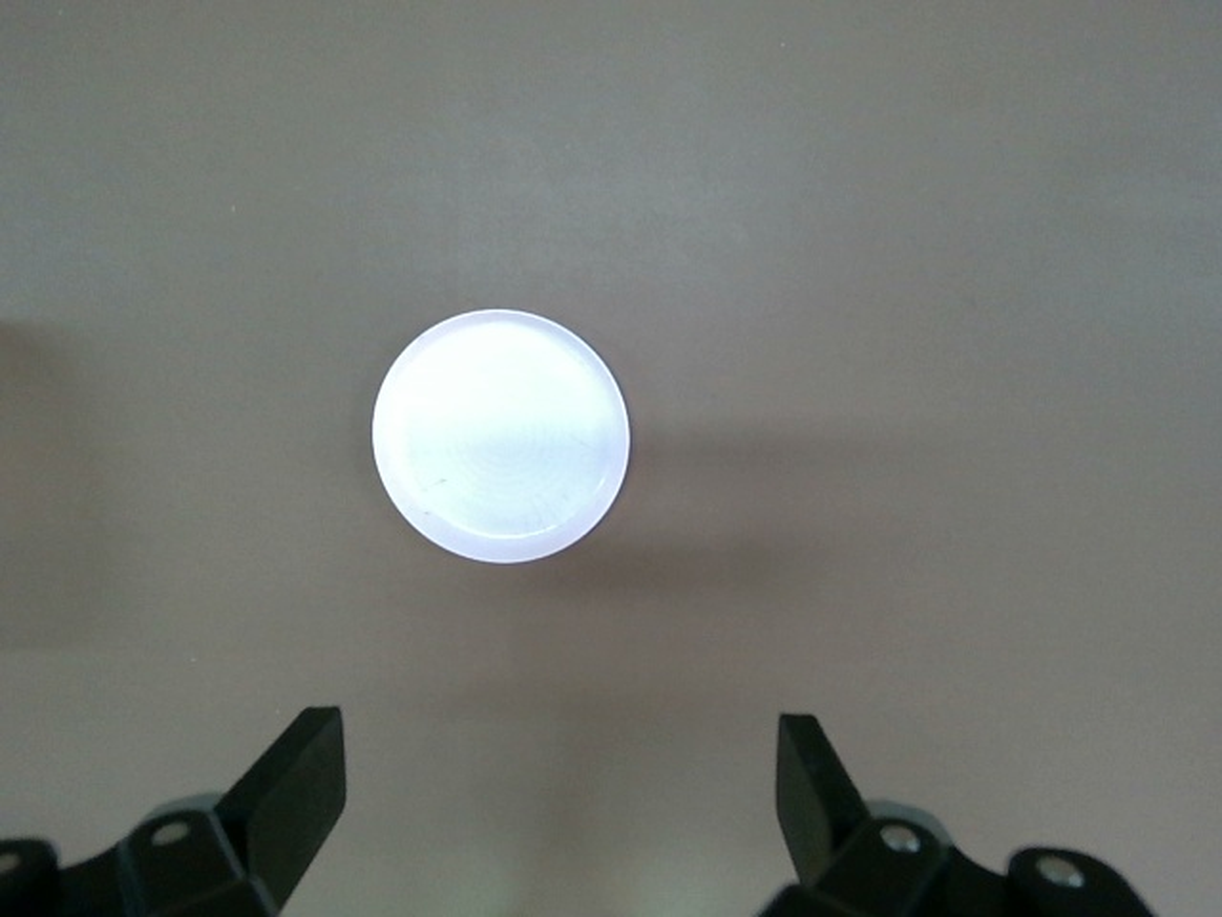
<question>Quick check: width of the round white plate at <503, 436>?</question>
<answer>Somewhere near 18.6 centimeters.</answer>
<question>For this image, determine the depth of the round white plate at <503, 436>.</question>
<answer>Looks like 54.8 centimeters.</answer>
